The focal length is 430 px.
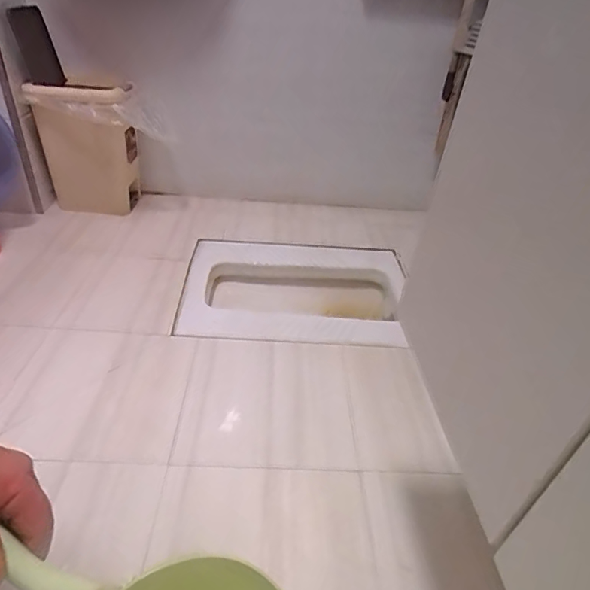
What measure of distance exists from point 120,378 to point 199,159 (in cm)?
81.4

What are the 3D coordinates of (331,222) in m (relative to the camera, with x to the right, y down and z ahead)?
(0.120, -0.239, 1.417)

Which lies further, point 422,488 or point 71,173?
point 71,173

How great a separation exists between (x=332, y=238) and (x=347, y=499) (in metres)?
0.886

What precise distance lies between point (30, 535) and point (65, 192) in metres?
1.241

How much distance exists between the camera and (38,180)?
1.249m

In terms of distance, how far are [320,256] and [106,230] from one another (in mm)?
634

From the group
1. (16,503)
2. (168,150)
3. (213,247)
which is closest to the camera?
(16,503)

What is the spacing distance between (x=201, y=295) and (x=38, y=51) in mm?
790

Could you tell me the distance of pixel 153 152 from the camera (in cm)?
135.8

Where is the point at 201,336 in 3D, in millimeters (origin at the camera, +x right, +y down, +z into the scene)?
(-199, 87, 913)

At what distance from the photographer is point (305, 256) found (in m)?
1.257

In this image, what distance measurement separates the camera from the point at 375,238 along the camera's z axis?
54.58 inches

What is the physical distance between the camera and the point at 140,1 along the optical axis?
1275mm

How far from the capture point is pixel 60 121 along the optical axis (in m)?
1.170

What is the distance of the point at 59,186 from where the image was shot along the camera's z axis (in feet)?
4.219

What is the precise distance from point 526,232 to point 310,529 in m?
1.021

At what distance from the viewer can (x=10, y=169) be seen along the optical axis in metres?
1.173

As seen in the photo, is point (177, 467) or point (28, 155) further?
point (28, 155)

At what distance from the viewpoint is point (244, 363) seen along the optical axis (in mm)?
873

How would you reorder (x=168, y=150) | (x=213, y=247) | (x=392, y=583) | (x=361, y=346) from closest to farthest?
(x=392, y=583) → (x=361, y=346) → (x=213, y=247) → (x=168, y=150)

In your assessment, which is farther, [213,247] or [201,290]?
[213,247]

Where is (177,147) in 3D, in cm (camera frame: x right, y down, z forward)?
(-37.3, -46.8, 136.3)
